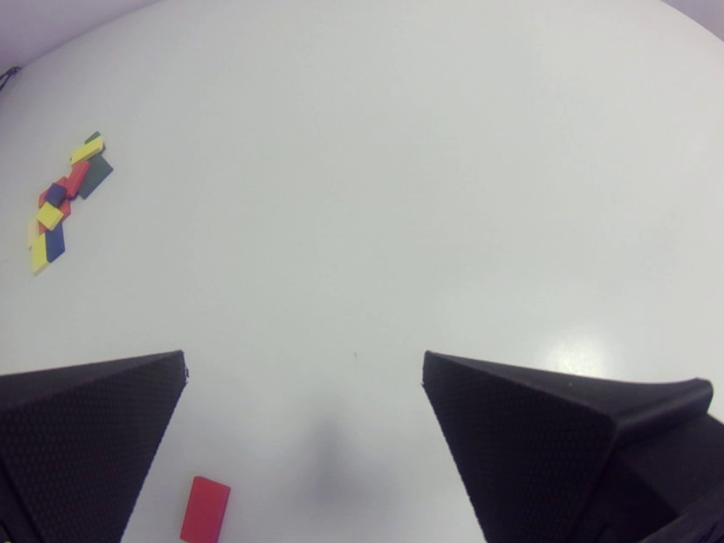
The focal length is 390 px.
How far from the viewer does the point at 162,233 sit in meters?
0.264

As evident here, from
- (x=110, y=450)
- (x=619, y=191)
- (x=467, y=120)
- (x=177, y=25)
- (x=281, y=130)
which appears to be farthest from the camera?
(x=177, y=25)

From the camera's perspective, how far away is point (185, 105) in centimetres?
33.4

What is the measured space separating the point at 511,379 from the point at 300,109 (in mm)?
287

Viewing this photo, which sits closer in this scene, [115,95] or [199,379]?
[199,379]

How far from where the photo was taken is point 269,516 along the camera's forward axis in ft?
0.567

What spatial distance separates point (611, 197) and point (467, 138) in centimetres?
11.3

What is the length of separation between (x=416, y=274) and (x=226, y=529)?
0.593 ft

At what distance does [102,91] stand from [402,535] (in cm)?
57.4

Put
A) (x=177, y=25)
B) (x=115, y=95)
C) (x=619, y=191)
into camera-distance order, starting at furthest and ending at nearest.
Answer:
(x=177, y=25) → (x=115, y=95) → (x=619, y=191)

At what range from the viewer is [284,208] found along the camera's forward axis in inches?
10.15

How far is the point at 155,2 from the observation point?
1.746 feet

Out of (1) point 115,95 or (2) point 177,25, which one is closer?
(1) point 115,95

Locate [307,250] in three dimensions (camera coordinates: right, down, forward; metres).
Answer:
(-0.034, -0.013, 0.241)

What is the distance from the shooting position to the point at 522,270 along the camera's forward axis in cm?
21.6

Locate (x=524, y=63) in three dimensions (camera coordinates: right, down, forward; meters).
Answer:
(0.153, -0.184, 0.296)

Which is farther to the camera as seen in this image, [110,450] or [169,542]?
[169,542]

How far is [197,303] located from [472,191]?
0.627ft

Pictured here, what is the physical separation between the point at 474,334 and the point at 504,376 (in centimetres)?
13.1

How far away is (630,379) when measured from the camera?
0.177m

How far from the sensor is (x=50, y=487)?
0.138 ft

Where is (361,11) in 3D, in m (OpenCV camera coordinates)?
(0.008, -0.289, 0.368)

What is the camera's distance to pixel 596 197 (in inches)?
9.03
